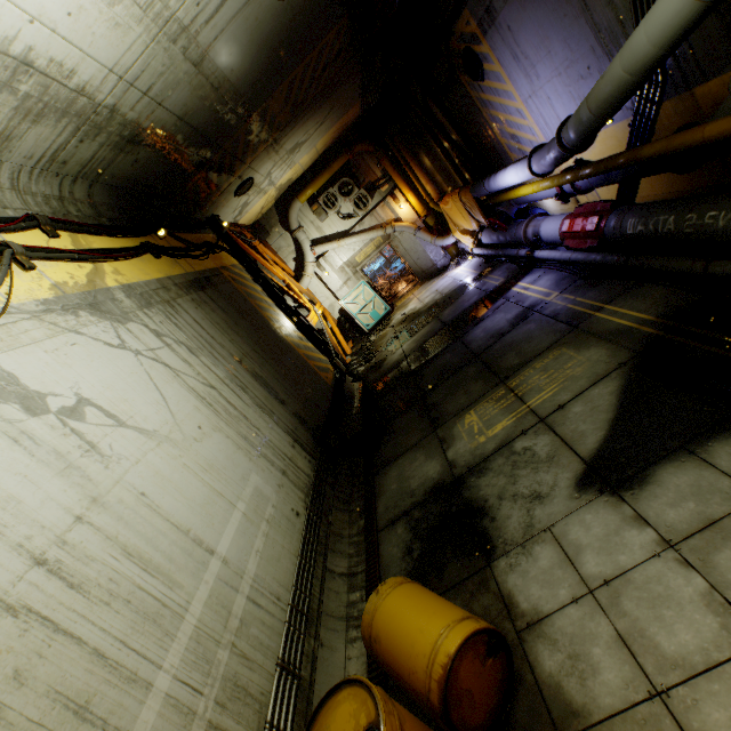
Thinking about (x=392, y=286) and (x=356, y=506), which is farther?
(x=392, y=286)

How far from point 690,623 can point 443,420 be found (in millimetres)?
4441

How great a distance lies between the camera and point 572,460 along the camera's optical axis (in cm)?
427

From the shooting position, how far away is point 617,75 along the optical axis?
177 inches

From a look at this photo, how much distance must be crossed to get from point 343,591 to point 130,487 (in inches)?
122

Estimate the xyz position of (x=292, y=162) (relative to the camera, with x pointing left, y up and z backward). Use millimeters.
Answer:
(2705, 7562, -13633)

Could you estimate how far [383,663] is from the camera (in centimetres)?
330

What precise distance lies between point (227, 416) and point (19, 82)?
4583mm

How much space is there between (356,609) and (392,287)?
18.7 meters

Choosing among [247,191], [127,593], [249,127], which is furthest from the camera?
[247,191]

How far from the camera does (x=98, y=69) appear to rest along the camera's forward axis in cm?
463

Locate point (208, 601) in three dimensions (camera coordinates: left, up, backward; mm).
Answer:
(1513, -2272, -3521)

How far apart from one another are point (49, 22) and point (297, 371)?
6841 mm

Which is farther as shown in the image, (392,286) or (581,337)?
(392,286)

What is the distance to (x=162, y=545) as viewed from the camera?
3.52 meters

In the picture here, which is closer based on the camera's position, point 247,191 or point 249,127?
point 249,127

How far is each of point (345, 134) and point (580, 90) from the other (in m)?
11.2

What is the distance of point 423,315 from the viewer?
43.7ft

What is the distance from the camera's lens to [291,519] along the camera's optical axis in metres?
5.33

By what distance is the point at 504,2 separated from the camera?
22.8 feet

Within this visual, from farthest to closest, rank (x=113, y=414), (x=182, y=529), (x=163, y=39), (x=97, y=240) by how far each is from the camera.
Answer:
(x=97, y=240), (x=163, y=39), (x=113, y=414), (x=182, y=529)

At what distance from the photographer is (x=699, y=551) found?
112 inches

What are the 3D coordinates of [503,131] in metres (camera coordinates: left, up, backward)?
(-3.80, 6.46, -10.10)
